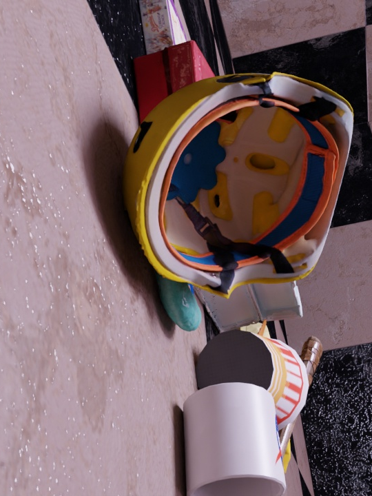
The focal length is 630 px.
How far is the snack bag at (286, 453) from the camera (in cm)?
107.7
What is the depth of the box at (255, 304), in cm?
88.8
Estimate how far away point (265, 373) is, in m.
0.72
